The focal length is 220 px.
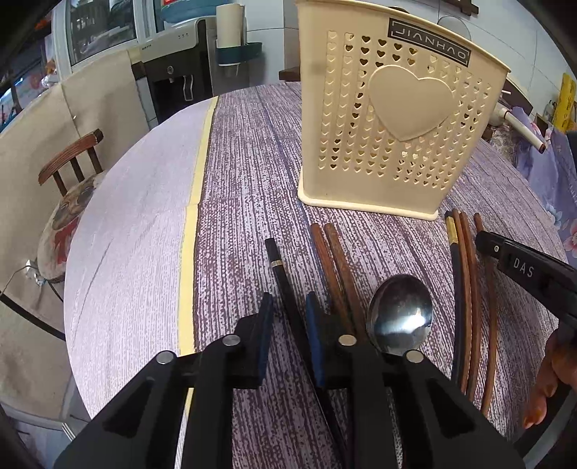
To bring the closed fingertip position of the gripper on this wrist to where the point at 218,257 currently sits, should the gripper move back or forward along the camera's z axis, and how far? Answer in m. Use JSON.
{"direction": "forward", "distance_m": 0.018}

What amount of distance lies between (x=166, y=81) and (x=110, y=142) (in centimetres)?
31.1

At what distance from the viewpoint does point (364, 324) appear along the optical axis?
0.12 metres

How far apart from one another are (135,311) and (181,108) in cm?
84.2

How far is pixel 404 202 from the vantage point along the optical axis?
16.5 cm

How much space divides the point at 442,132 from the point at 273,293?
154mm

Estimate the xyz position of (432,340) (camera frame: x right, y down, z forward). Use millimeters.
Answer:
(92, 63, 110)

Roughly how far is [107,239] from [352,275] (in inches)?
8.63

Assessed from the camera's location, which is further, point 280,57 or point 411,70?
point 280,57

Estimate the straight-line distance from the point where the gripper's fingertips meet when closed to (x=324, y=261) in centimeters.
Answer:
3.4

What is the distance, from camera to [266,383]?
0.332ft

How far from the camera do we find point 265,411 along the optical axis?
9.1 cm

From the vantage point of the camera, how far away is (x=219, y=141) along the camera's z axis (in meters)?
0.25

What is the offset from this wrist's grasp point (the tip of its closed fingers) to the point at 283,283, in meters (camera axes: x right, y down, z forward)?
(-0.003, -0.009, 0.006)

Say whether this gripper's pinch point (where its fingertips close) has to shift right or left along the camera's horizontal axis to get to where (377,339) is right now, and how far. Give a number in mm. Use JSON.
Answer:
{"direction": "right", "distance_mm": 48}

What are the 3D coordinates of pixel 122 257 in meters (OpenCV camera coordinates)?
(-0.140, 0.013, 0.148)

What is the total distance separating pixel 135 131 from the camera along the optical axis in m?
0.65

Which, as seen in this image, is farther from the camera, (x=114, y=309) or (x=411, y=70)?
(x=114, y=309)

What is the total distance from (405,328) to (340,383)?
5.9 cm

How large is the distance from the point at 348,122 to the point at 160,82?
2.870 feet

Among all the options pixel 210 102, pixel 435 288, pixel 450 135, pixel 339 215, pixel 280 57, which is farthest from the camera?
pixel 280 57

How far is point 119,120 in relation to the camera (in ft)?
1.83

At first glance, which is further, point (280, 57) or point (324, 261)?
point (280, 57)

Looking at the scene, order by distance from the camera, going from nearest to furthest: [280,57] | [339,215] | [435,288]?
[435,288], [339,215], [280,57]

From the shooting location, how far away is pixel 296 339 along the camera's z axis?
11.6cm

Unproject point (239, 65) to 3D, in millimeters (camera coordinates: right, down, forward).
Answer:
(-178, -642, 597)

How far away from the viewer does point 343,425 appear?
8.5cm
